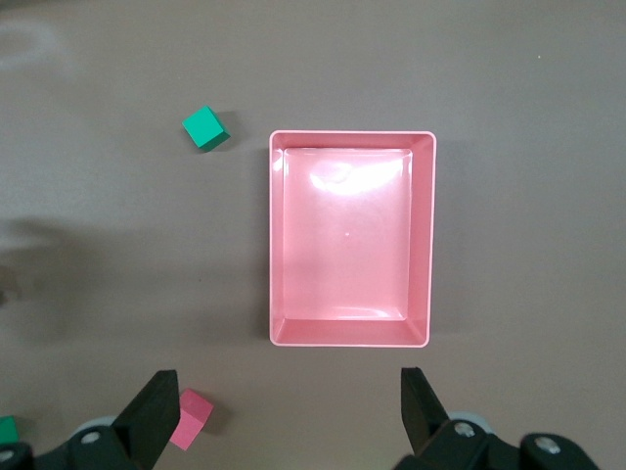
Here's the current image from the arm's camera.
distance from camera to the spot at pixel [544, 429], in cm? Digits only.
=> 68.0
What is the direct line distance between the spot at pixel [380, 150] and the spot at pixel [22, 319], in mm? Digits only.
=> 706
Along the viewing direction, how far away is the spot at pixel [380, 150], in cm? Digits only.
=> 63.6
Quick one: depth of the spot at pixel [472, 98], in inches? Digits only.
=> 24.6
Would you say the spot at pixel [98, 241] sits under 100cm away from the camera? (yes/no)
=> Yes.
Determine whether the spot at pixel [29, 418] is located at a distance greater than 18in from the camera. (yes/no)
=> Yes.
